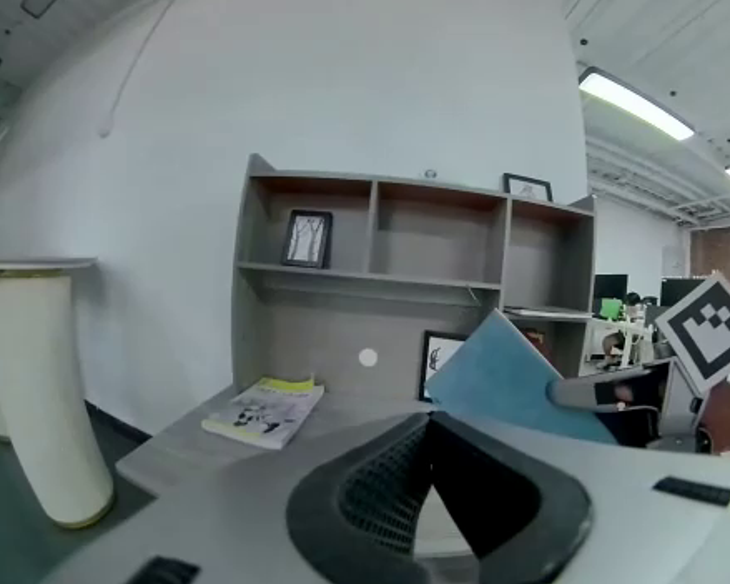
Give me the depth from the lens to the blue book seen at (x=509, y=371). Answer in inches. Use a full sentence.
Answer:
The blue book seen at (x=509, y=371) appears at a camera distance of 9.1 in.
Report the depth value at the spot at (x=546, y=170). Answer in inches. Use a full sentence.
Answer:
The z-distance from the camera to the spot at (x=546, y=170) is 22.8 in.
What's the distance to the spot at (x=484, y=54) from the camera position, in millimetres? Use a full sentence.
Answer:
Along the camera's viewing axis, the spot at (x=484, y=54) is 579 mm out.
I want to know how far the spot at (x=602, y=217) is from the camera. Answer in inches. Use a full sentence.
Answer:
The distance between the lens and the spot at (x=602, y=217) is 103.9 in.
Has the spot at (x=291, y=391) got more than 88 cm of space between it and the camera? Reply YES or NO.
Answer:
NO
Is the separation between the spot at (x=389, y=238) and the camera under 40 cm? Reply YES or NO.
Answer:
NO
